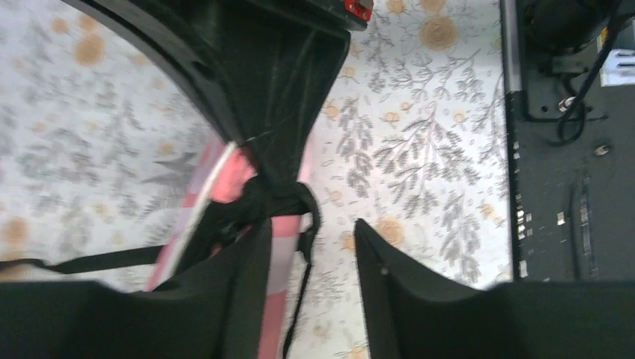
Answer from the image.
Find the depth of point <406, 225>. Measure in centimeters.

Roughly 31.7 cm.

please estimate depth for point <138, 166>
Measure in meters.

0.353 m, roughly.

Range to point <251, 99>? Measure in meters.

It's about 0.119 m away.

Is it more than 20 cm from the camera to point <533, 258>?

yep

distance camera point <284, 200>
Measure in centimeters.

Roughly 15.9 cm.

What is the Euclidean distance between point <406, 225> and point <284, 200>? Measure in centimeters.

Approximately 19.1 cm.

